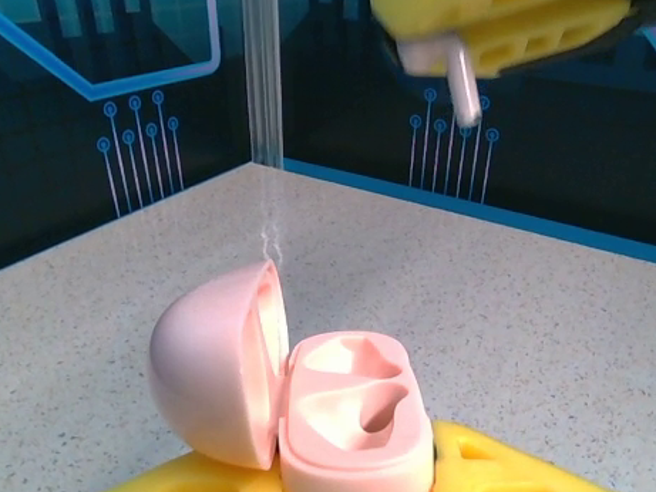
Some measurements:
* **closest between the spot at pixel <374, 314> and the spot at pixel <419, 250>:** The spot at pixel <374, 314>
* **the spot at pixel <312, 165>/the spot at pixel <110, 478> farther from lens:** The spot at pixel <312, 165>
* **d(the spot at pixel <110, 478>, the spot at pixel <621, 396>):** 368 mm
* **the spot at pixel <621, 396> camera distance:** 410 mm
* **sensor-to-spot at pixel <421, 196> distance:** 780 mm
